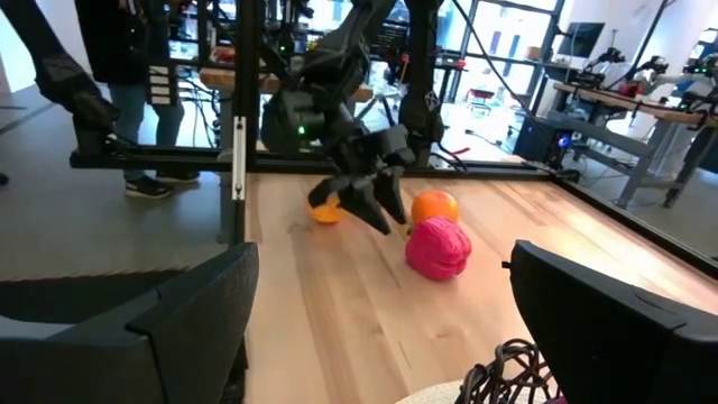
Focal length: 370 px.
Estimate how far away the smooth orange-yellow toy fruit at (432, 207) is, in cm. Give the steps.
Actual size ≈ 7.2 cm
Opposite edges: (412, 207), (458, 207)
Size in pixels = 458 - 412 = 46 px
Depth = focal length × actual size / size in pixels = 370 × 7.2 / 46 = 57.9 cm
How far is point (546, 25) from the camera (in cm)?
466.4
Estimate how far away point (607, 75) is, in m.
4.02
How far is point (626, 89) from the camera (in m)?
3.60
